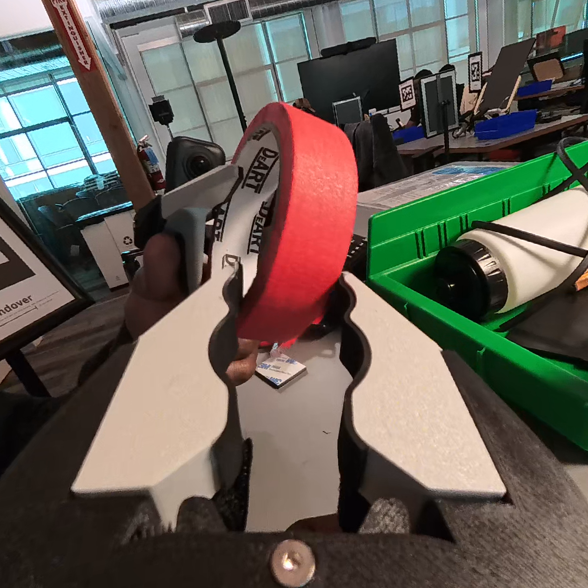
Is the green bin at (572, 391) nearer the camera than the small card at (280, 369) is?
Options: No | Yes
Yes
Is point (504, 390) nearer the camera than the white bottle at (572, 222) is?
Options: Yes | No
Yes
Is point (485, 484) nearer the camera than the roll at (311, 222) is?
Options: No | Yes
Yes
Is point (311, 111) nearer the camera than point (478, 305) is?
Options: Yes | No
No
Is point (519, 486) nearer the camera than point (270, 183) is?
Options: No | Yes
Yes
